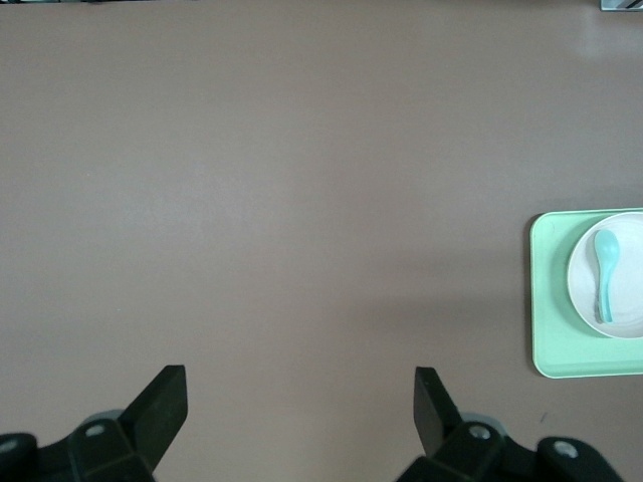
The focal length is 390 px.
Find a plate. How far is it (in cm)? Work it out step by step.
Location: (626, 300)
Edges: (605, 219), (605, 334)
Apparent span = 334 - 219 = 115 px
True span: about 18.2 cm
Depth = focal length * true span / apparent span = 390 * 18.2 / 115 = 61.7 cm
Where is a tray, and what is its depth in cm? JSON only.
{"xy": [570, 350], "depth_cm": 62.1}
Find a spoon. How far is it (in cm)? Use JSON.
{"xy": [606, 243], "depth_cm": 60.3}
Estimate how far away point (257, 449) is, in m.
0.624
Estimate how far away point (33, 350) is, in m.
0.611
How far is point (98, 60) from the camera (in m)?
0.587
